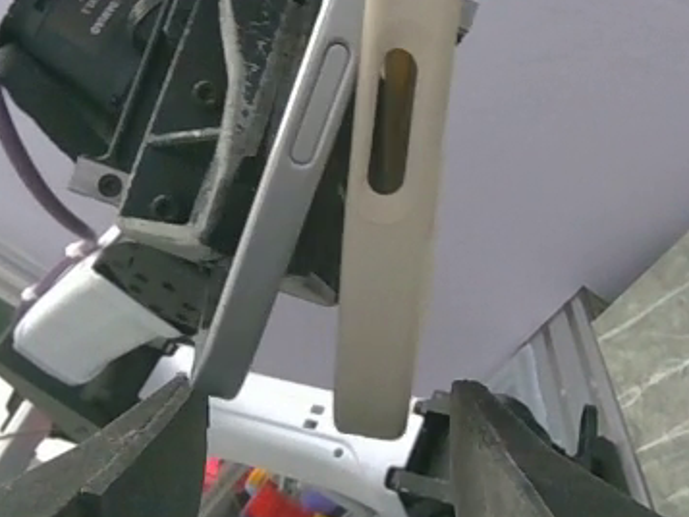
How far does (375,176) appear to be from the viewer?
0.117m

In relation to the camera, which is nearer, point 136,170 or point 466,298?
point 136,170

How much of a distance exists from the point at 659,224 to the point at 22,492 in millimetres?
695

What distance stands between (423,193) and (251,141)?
59mm

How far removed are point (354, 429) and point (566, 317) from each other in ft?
2.121

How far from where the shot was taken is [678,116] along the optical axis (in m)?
0.671

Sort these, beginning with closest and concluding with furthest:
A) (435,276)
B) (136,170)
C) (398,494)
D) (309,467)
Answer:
(136,170) → (398,494) → (309,467) → (435,276)

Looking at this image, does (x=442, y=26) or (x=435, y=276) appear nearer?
(x=442, y=26)

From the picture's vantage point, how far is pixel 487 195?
0.719m

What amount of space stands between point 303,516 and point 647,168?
522 mm

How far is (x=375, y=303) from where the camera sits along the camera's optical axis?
123 mm

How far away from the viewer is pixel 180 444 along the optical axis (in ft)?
0.411

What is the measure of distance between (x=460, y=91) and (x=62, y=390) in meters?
0.381

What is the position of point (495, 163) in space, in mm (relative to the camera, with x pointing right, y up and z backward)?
(126, 80, -705)

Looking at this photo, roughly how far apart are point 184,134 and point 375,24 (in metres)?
0.101

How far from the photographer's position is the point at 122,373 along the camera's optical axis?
0.536 meters

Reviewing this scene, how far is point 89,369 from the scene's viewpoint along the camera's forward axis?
1.655 ft

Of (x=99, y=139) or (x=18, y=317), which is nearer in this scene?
(x=99, y=139)

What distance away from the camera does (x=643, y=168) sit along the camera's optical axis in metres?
0.695

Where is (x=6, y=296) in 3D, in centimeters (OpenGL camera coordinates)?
(-30.9, -3.5, -76.7)

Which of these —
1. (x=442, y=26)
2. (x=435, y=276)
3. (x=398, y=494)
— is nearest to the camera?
(x=442, y=26)

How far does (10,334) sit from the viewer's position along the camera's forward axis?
51.2 cm

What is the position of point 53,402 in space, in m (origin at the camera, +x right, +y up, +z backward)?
(-0.183, -0.091, -0.524)
